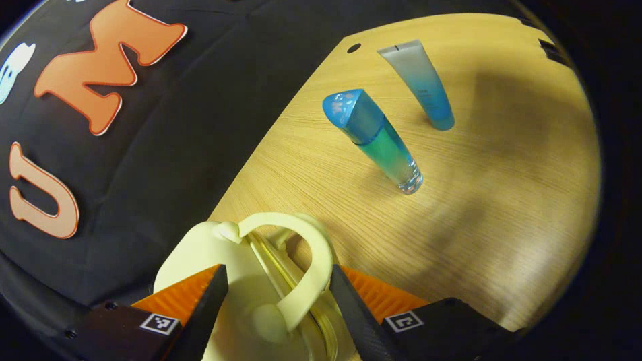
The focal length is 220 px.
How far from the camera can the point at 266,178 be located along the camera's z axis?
0.438 metres

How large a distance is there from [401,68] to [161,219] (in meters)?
0.712

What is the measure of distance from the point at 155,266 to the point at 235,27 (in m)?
0.939

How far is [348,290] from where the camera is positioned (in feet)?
0.367

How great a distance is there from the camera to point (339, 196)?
0.931 ft

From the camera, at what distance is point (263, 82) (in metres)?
0.559

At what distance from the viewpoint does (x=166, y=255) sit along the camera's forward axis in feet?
1.844

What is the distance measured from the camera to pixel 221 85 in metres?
0.490

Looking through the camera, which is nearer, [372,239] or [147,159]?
[372,239]

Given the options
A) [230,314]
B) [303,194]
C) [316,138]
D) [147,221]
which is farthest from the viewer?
[147,221]

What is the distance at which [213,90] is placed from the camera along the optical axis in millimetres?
482

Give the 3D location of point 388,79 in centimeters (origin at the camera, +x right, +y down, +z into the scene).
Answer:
(13.3, -20.5, 34.3)

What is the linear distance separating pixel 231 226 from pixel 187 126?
0.425 m

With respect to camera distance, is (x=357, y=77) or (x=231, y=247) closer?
(x=231, y=247)

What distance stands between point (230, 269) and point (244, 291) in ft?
0.108

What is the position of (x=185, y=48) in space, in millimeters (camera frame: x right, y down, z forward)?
(-333, -404, 382)

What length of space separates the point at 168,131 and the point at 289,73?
408mm

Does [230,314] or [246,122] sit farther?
[246,122]

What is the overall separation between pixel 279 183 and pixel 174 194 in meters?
0.374

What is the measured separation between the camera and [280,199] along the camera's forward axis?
36.2 cm

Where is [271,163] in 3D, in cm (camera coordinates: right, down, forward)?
(-10.7, -4.3, 46.1)

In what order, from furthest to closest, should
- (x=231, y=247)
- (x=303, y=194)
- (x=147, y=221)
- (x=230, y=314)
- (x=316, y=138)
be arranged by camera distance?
(x=147, y=221) → (x=316, y=138) → (x=303, y=194) → (x=231, y=247) → (x=230, y=314)

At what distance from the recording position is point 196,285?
0.331 feet
